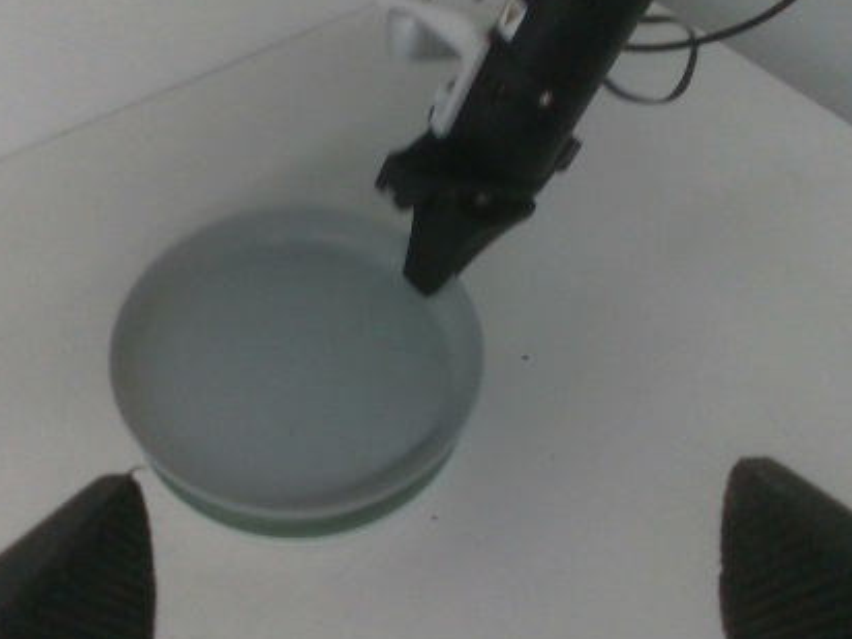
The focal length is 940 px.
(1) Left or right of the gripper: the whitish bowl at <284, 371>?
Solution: left
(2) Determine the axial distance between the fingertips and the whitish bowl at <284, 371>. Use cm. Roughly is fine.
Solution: 36 cm
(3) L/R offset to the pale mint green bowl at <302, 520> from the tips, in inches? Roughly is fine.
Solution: 2 in to the left
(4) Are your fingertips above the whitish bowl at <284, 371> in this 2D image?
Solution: no
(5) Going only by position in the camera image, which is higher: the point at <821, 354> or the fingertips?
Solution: the point at <821, 354>
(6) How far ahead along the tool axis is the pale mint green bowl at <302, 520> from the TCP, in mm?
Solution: 303 mm
